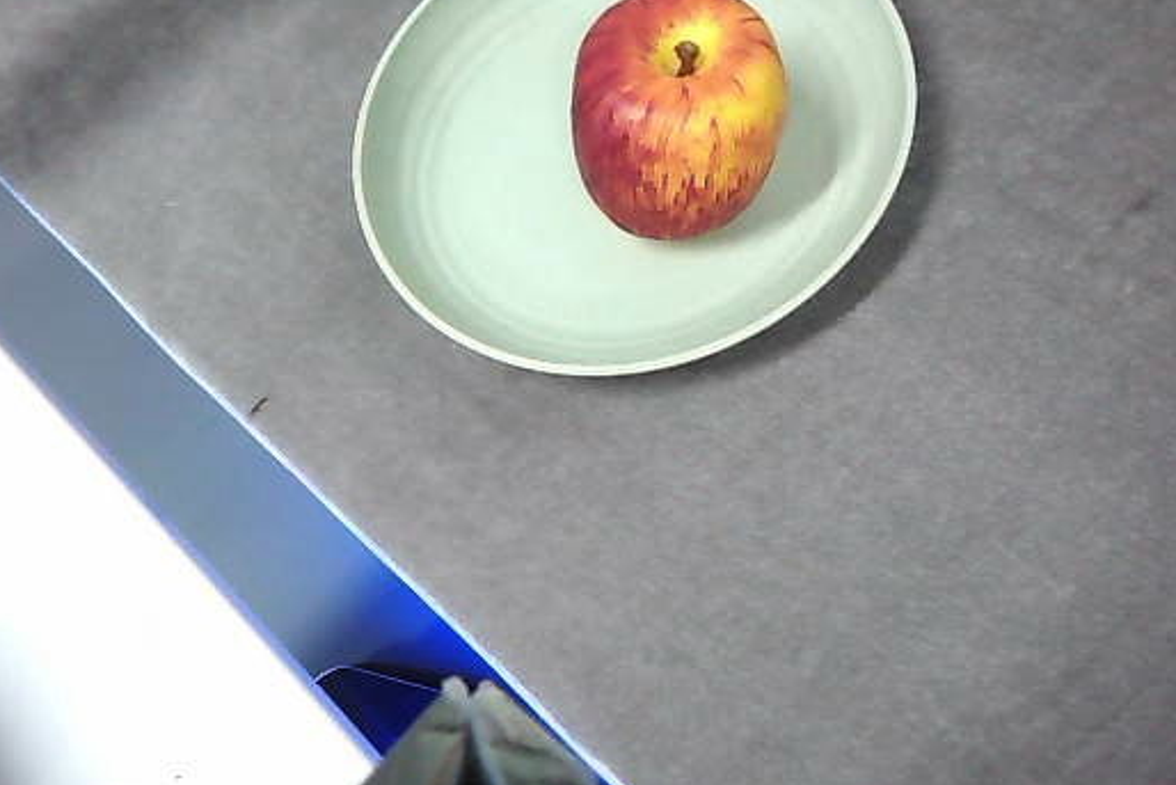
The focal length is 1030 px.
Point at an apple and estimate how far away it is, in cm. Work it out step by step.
Position in the image: (678, 108)
Opposite edges: (573, 112), (785, 112)
Size in pixels = 785 - 573 = 212 px
Physical size ~ 6.7 cm
Distance = focal length * physical size / size in pixels = 1030 * 6.7 / 212 = 32.6 cm
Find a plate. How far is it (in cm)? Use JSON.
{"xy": [486, 230], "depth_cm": 40.0}
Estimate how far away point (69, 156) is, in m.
0.46
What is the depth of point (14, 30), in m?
0.49
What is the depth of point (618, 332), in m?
0.37
